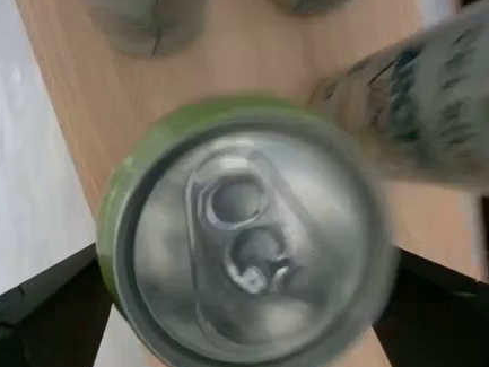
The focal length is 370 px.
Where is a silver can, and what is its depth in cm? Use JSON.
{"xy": [150, 24], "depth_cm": 15.2}
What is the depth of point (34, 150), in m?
0.224
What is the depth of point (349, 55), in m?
0.192
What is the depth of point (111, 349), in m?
0.244
